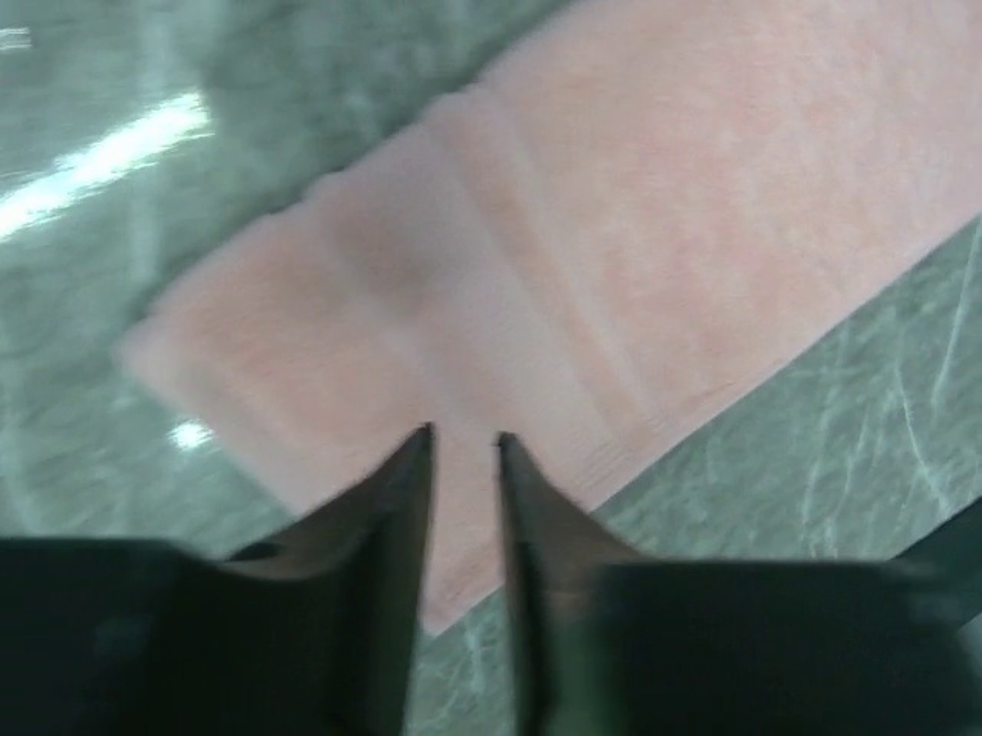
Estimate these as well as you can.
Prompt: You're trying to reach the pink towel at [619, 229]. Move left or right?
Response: Right, no doubt.

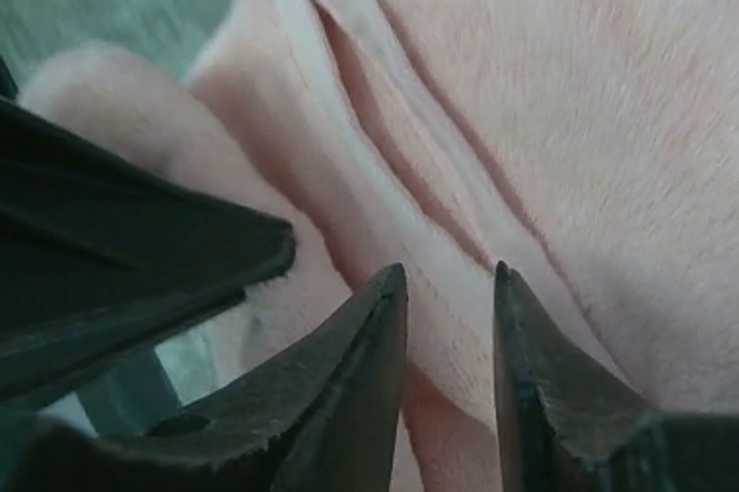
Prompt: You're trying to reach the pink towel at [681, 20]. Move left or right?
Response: Right, no doubt.

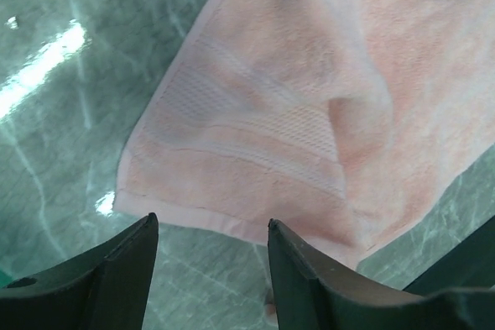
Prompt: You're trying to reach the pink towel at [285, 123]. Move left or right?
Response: Right, no doubt.

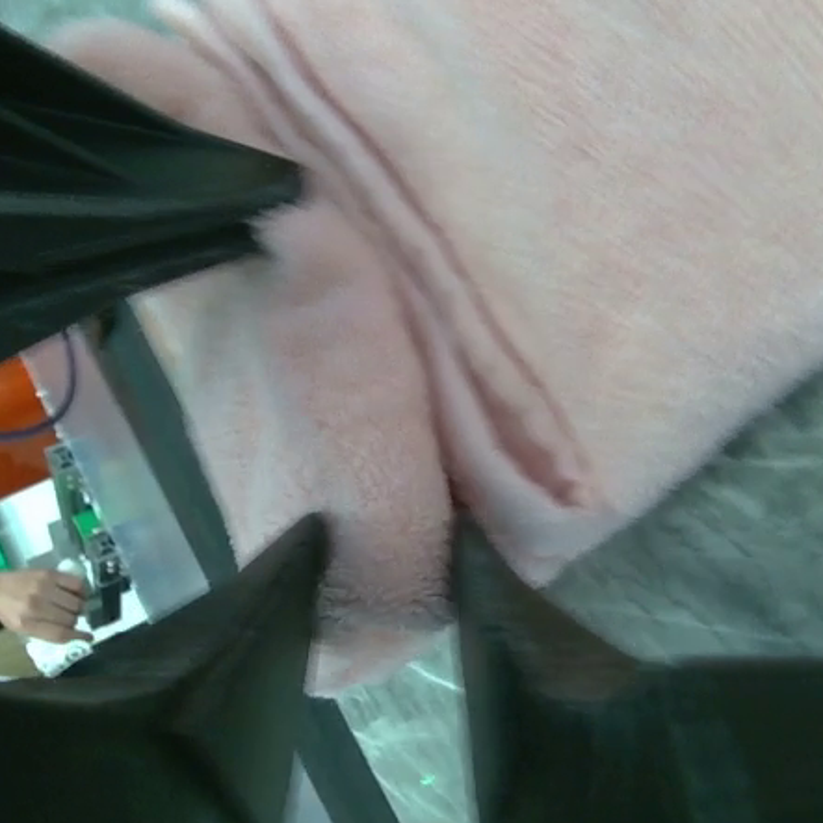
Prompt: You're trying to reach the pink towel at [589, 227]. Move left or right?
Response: Right, no doubt.

